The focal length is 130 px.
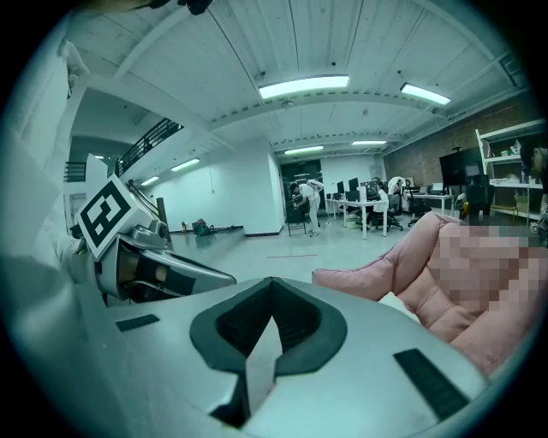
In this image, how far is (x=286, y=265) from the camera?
6.128 ft

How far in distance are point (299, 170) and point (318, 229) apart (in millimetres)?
2715

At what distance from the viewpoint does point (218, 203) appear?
12.257 ft

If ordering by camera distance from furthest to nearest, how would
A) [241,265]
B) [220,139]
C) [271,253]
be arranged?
[220,139] > [271,253] > [241,265]

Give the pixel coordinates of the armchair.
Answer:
(402, 265)

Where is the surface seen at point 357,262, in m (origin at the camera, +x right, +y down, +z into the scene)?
(1.167, 0.623, 1.575)

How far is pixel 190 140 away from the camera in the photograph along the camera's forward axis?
8.944 feet

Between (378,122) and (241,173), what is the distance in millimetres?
4074

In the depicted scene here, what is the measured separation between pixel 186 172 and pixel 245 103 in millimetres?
3308

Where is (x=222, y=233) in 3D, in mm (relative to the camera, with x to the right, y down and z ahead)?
(-1426, 423, 3396)

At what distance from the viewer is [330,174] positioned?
15.075 ft

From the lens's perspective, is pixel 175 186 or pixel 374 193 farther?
pixel 175 186

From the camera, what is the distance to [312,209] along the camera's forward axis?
2923 mm

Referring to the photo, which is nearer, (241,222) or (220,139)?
(220,139)

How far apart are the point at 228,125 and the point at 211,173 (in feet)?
6.252

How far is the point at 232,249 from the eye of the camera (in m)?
2.801

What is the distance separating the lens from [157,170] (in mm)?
3798

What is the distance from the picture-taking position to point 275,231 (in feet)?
11.527
